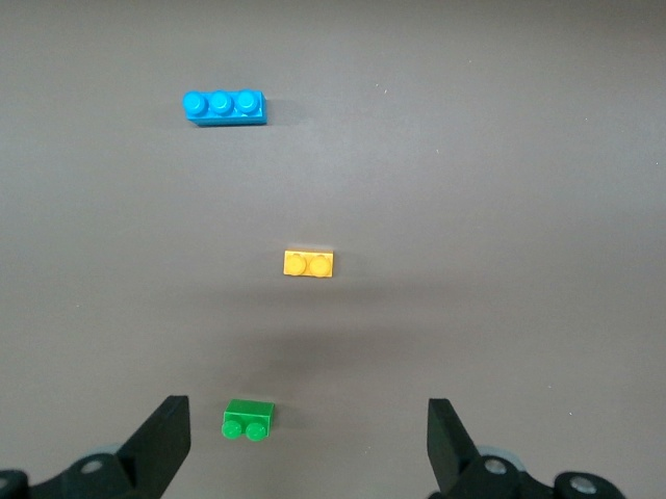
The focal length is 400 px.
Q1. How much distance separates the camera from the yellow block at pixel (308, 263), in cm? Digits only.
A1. 52.2

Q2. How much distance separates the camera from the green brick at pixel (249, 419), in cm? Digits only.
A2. 54.8

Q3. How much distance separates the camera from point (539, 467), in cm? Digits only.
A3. 60.4

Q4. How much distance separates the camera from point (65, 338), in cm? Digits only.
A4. 56.8

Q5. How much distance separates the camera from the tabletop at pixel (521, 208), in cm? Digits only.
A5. 55.3

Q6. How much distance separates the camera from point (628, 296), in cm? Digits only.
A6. 57.1

